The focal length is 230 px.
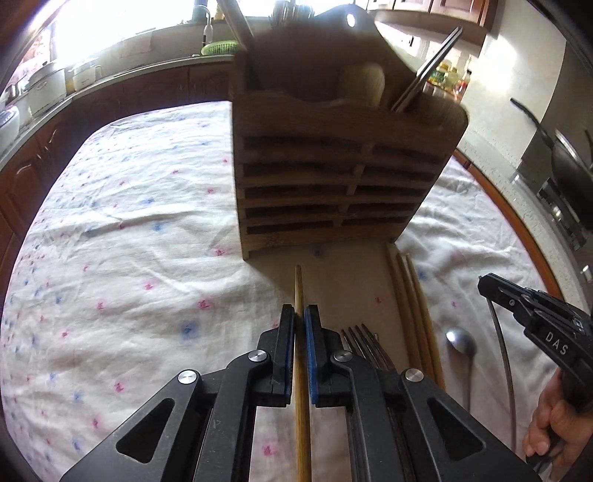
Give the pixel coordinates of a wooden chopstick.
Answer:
(299, 285)

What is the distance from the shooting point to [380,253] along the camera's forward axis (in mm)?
158

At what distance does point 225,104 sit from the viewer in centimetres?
30.4

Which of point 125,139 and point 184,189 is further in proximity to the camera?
point 125,139

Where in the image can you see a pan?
[555,148]

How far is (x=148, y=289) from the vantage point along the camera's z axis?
118mm

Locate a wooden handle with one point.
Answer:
(363, 83)

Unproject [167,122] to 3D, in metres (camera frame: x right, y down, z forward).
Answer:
(-0.197, -0.195, 0.255)

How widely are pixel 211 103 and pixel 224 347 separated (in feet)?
1.24

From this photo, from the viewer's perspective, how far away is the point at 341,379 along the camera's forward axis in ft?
0.23

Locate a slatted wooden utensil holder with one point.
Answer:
[334,174]

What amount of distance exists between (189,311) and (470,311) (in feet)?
0.67

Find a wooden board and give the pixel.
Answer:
[309,55]

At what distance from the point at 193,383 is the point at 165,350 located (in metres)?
0.06

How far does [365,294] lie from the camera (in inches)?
5.40

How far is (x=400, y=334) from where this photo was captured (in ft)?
0.42

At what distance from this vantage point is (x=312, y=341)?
8.7 centimetres

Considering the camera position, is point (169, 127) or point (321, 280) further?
point (169, 127)

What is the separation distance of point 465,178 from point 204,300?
40.9cm

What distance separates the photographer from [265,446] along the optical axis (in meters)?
0.08

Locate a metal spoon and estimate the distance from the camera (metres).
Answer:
[461,341], 0.129 metres

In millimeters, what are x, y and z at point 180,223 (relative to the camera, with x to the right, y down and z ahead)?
(-89, -23, 152)

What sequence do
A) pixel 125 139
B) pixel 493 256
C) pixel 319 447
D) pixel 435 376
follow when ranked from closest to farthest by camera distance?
pixel 319 447
pixel 435 376
pixel 493 256
pixel 125 139
